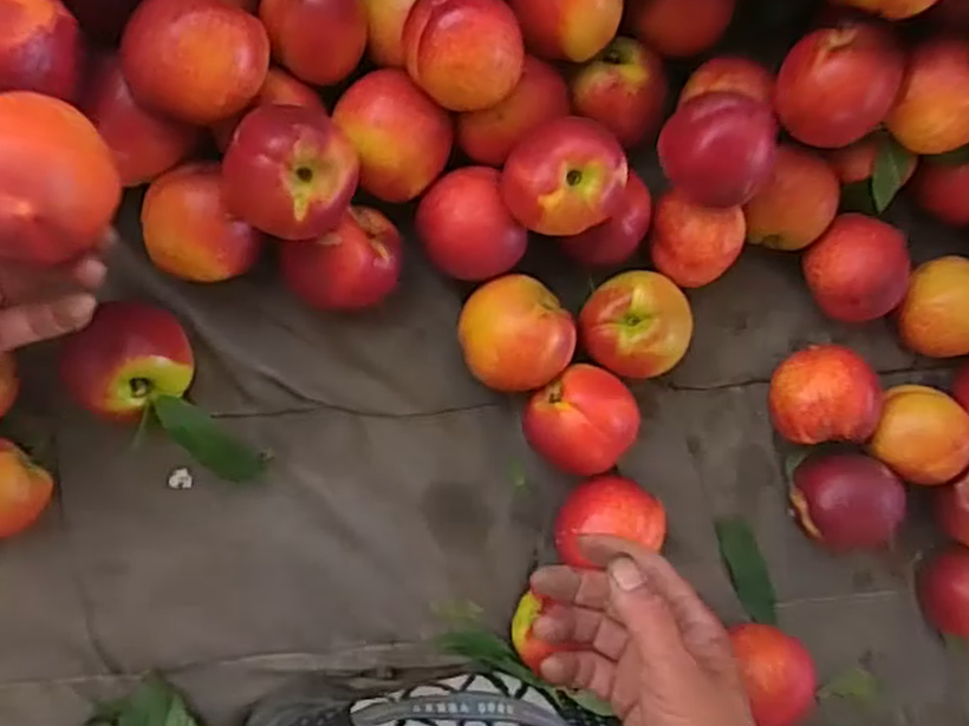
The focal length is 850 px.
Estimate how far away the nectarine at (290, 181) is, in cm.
42.0
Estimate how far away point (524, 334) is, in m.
0.47
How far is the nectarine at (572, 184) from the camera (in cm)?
45.1
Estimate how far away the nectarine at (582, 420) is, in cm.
50.6
